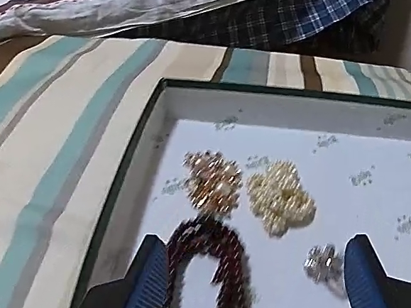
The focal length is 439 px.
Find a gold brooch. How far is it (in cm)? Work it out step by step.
Pixel: (211, 180)
Endpoints: (185, 184), (241, 184)
Apparent size = 241 - 185 = 56 px
True size ≈ 3.6 cm
Depth = focal length · true size / apparent size = 439 · 3.6 / 56 = 28.2 cm
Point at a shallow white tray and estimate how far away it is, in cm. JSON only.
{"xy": [129, 205], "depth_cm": 24.7}
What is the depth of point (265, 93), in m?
0.320
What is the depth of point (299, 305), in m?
0.215
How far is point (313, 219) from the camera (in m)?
0.264
